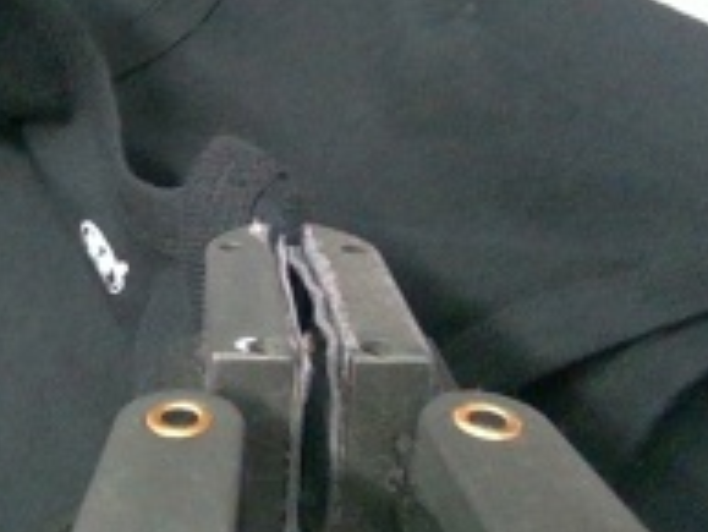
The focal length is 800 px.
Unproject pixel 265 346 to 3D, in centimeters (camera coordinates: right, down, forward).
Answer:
(-0.9, 0.8, 7.9)

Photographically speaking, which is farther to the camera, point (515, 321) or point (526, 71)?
point (526, 71)

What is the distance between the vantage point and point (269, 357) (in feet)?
0.253

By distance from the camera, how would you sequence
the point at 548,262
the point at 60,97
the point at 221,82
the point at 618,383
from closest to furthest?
the point at 618,383, the point at 548,262, the point at 60,97, the point at 221,82

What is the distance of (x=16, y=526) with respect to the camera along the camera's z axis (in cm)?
17.6

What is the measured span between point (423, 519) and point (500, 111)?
158 millimetres

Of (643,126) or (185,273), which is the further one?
(643,126)

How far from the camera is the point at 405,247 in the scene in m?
0.203

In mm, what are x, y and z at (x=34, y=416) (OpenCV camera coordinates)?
(-80, 38, 191)

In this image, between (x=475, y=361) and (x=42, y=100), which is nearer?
(x=475, y=361)

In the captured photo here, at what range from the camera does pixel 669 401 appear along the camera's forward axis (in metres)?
0.165

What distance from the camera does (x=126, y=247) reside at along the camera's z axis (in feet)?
0.665

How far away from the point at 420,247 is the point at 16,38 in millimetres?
125

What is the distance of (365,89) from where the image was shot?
238mm

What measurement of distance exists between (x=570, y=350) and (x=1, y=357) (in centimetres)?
14.1

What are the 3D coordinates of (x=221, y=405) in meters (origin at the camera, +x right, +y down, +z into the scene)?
(-0.012, 0.012, 0.071)

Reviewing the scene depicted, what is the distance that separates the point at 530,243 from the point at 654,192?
3.0cm

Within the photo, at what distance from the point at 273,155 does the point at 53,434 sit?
9.8 cm

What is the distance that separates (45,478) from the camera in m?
0.181

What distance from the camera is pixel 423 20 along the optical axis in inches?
9.23

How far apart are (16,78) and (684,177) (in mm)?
177

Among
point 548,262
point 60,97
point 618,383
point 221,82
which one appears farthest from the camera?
point 221,82

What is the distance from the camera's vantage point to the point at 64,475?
0.594ft
